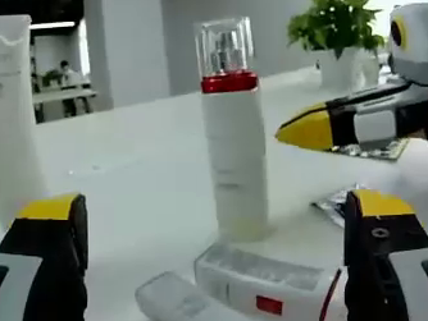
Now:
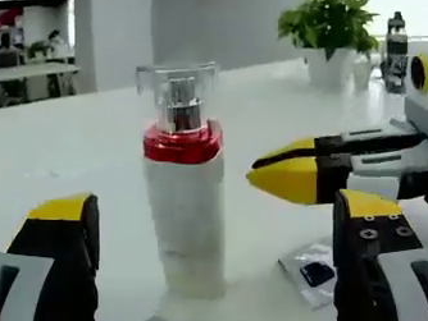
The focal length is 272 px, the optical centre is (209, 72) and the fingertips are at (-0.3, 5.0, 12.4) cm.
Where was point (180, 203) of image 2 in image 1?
[232, 131]
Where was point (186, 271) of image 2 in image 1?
[237, 201]
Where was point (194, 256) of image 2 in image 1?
[244, 186]
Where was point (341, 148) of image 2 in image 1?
[347, 103]
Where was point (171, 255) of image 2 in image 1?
[224, 187]
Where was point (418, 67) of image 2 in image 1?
[395, 28]
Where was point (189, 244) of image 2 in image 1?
[240, 167]
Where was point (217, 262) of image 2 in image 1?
[262, 199]
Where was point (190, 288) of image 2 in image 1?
[239, 223]
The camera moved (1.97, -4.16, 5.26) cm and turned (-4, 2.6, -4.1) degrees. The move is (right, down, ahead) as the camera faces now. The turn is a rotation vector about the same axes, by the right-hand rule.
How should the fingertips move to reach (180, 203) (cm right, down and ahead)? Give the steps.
Same point in image 1: (232, 131)
Lens distortion: too large to triangulate
Depth by eye ≈ 12.6 cm
Right of the camera ≈ -1.4 cm
Down from the camera ≈ 6.6 cm
Offset = (right, down, depth) − fingertips = (-1.4, 6.6, 12.6) − (-0.3, 5.0, 12.4) = (-1.1, 1.6, 0.2) cm
Would closing now pinch that exact spot? maybe
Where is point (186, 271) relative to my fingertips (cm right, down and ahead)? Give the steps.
Same point in image 1: (237, 201)
Lens distortion: too large to triangulate
Depth by eye ≈ 13.6 cm
Right of the camera ≈ -1.4 cm
Down from the camera ≈ 12.4 cm
Offset = (right, down, depth) − fingertips = (-1.4, 12.4, 13.6) − (-0.3, 5.0, 12.4) = (-1.1, 7.4, 1.2) cm
Would closing now pinch that exact spot? no
